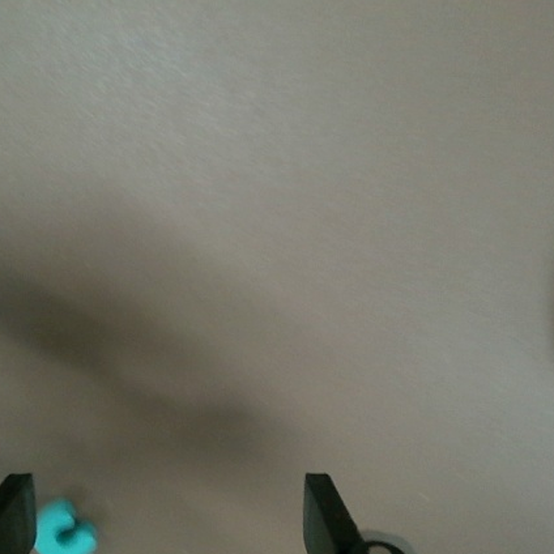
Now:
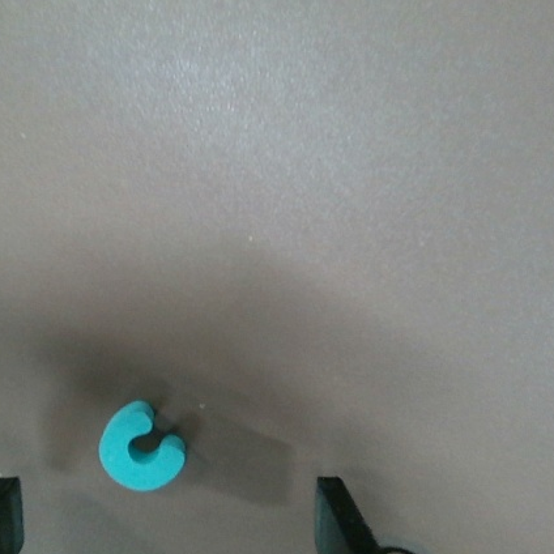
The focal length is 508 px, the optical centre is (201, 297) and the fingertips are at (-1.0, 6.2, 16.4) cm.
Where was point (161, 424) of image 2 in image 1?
[81, 517]
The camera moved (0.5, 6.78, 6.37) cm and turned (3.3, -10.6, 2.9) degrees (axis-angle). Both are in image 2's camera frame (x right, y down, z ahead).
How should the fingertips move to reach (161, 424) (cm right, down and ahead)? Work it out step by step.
Same point in image 1: (81, 517)
Lens distortion: small
With the camera's turn undone = (81, 517) rotated by (-3.3, 10.6, -2.9) degrees = (187, 550)
Shift in y = 550 − 424 = 126 px
Pixels from centre = 550 − 297 = 253 px
Depth = (focal length × move down − pixels from centre × move ahead) ÷ shift = (508 × 6.78 − 253 × 6.37) ÷ 126 = (3444.24 − 1611.61) ÷ 126 = 1832.63 ÷ 126 = 14.5 cm
Right of the camera = (x − centre x) × depth ÷ focal length = (161 − 201) × 14.5 ÷ 508 = -1.1 cm
Down from the camera = (y − centre y) × depth ÷ focal length = (424 − 297) × 14.5 ÷ 508 = 3.6 cm
From the fingertips = (right, down, depth) − fingertips = (-1.1, 3.6, 14.5) − (-1.0, 6.2, 16.4) = (-0.1, -2.6, -1.9) cm
Between the fingers? no
